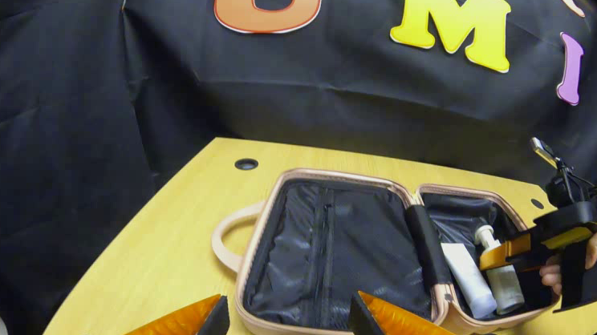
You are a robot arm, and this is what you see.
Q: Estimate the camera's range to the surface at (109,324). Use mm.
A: 166 millimeters
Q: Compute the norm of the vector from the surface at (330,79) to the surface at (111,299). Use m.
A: 0.622 meters
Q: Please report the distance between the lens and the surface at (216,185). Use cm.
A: 45.2 centimeters
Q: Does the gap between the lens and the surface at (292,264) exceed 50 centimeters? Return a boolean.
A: false
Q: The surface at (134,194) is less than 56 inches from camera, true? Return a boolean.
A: true
